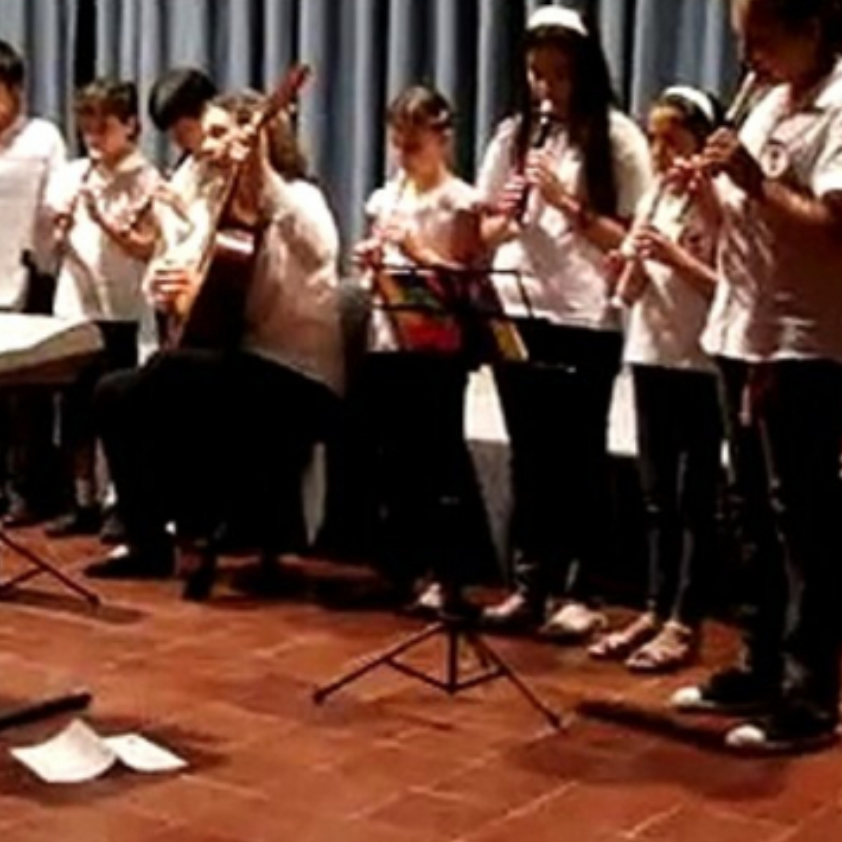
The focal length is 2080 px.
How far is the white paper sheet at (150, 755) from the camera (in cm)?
394.1
